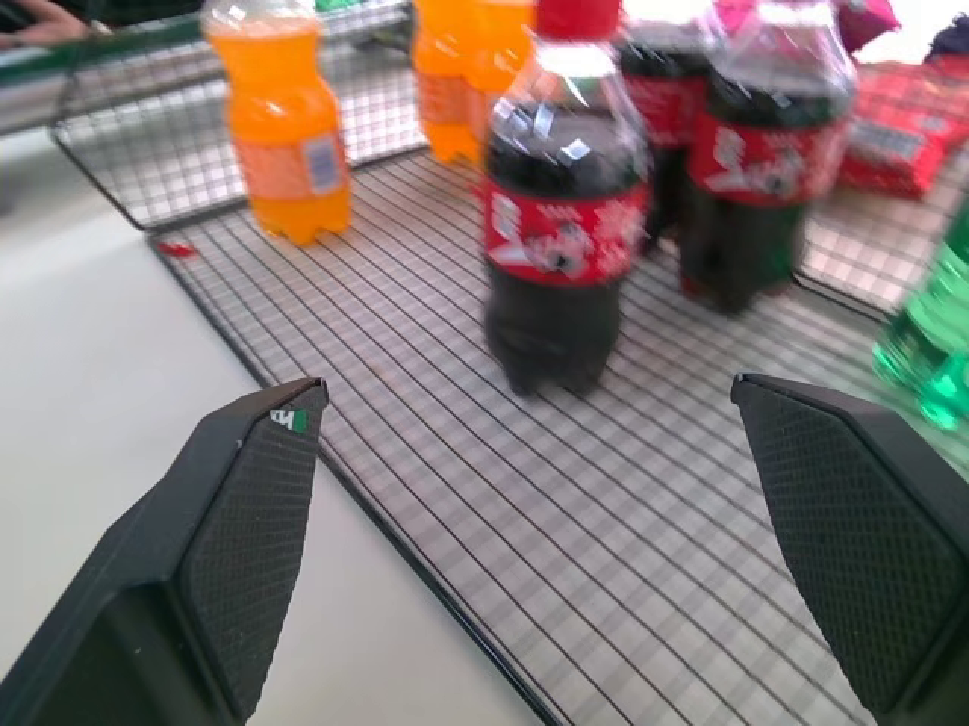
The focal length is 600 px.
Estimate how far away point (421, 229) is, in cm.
39.8
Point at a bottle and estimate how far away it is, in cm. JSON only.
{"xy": [280, 106], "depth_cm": 31.2}
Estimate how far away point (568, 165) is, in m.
0.20
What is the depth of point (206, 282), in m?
0.35
